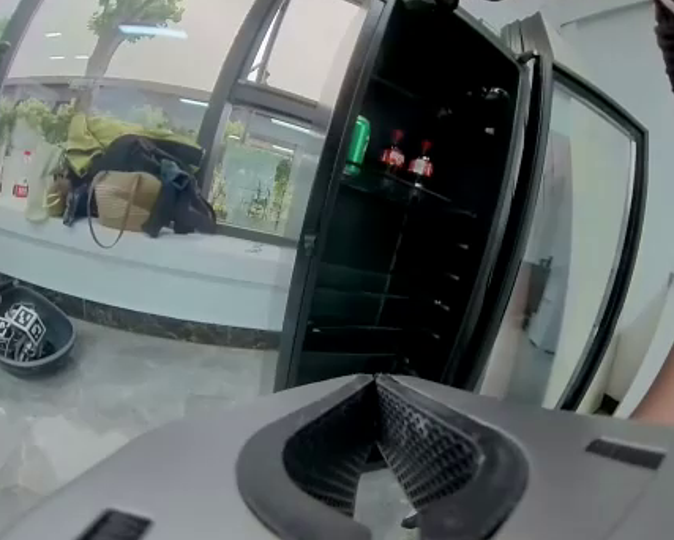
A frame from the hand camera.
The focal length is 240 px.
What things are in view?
An open dark cabinet, bottles, a bag, clothing, a dark tub, windows and a gripper.
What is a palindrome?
A palindrome is a word or phrase that reads the same forwards and backwards.
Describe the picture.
A gripper faces an open dark cabinet with a few drinks on a shelf, beside a window ledge piled with clothing and a bag.
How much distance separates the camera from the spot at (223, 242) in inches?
37 inches.
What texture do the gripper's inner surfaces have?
They have a mesh-like pattern of small raised or recessed cells.
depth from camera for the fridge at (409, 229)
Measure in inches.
24 inches.
